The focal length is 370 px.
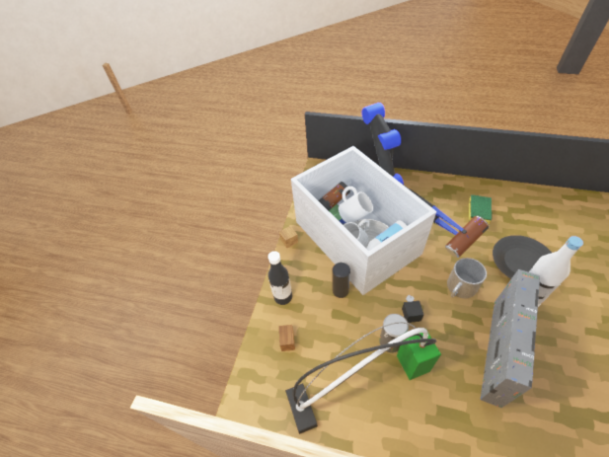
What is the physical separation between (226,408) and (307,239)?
596 mm

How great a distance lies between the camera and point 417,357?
0.90 m

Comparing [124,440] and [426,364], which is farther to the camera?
[124,440]

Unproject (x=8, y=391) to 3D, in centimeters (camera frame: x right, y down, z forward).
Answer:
(-137.0, 75.4, 170.2)

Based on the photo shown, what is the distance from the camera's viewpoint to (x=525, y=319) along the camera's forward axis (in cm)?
89.0

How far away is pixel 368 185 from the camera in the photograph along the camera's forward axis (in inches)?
51.05

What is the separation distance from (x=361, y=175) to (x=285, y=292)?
501 mm

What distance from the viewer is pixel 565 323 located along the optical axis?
42.03 inches

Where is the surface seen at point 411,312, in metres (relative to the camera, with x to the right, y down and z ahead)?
(0.310, 0.244, 1.069)

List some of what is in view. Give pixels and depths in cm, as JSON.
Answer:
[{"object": "sponge", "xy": [480, 207], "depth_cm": 132.3}, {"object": "bottle", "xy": [334, 195], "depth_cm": 124.4}, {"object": "block", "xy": [286, 338], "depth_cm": 104.3}, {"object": "can", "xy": [468, 237], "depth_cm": 109.1}]

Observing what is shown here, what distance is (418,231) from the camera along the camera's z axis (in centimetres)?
109.0

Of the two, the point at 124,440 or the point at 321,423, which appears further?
the point at 124,440

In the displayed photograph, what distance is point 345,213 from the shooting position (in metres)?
1.20

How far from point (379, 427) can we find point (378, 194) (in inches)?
28.11

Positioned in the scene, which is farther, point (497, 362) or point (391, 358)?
point (391, 358)

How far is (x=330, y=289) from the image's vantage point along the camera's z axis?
3.889ft

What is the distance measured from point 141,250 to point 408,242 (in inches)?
65.29

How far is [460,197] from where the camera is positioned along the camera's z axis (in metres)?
1.39
